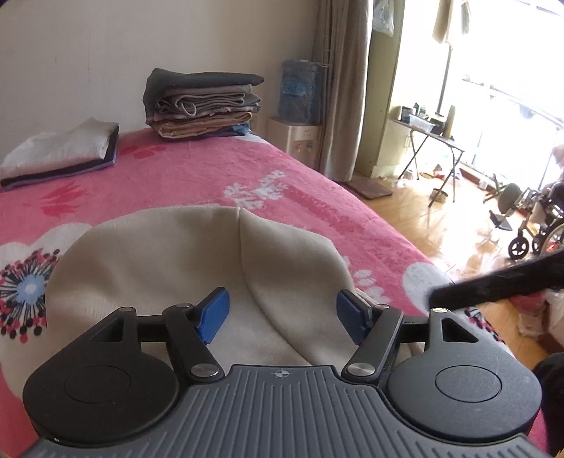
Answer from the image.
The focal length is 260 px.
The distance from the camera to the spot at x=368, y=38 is 44.3 inches.
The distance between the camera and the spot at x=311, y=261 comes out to 7.0 inches.
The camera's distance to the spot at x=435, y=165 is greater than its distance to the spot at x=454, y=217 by 22.0 inches.
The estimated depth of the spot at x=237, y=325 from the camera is 5.9 inches.
